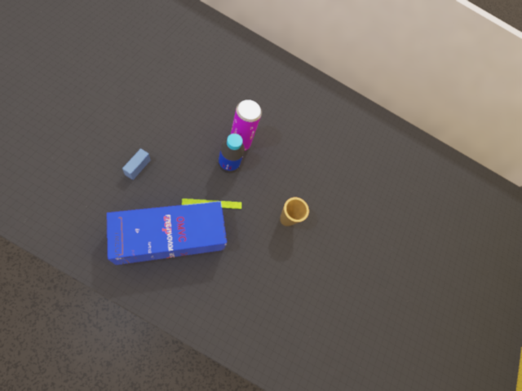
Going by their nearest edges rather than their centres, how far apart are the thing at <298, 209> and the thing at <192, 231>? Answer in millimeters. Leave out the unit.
126
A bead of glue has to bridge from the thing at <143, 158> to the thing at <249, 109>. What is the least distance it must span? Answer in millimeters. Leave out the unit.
185
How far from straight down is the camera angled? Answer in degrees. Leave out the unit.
24
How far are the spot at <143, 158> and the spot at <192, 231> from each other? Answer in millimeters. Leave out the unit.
201
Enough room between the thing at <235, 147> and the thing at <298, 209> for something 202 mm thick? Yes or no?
no
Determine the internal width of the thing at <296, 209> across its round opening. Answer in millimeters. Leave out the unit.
45
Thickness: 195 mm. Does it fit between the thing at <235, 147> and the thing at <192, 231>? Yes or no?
no
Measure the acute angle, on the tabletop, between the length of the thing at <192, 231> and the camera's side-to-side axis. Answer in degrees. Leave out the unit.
10
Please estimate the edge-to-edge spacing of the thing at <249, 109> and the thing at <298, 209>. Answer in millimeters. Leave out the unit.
166
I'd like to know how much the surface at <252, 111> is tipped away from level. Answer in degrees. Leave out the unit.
0
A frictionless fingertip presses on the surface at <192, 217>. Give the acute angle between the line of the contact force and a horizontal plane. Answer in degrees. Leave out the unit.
90
